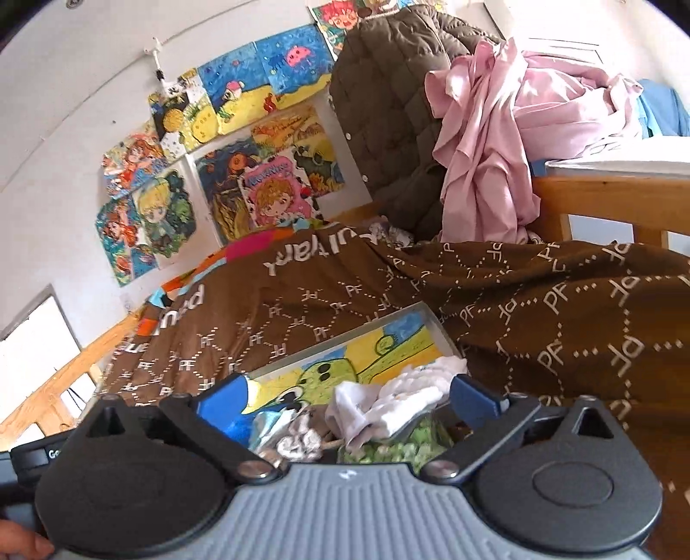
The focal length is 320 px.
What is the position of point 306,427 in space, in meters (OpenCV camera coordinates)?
(-0.043, 0.131, 0.304)

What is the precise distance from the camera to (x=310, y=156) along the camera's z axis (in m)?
1.12

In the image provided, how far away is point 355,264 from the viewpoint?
66.8 centimetres

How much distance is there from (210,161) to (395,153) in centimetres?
75.2

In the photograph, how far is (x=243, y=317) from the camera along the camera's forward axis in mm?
691

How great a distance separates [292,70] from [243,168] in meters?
0.45

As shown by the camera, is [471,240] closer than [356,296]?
Yes

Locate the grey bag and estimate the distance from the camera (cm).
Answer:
[300, 437], 29.0 cm

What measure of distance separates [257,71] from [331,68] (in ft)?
0.97

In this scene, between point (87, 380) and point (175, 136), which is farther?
point (175, 136)

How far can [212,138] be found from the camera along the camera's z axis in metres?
1.06

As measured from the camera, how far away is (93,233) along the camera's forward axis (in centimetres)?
109.9

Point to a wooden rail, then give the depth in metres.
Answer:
(604, 194), 0.286 metres

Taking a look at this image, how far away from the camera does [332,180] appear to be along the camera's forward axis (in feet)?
3.77

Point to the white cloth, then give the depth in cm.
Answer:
(388, 399), 28.4 cm

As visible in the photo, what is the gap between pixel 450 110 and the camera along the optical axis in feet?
1.65

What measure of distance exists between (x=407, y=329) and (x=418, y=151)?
1.533ft

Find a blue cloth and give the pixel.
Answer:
(662,114)

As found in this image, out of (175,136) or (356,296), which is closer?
(356,296)

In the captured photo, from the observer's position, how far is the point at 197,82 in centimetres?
97.5

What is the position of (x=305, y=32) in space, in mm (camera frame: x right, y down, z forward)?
(-180, -1089, 956)
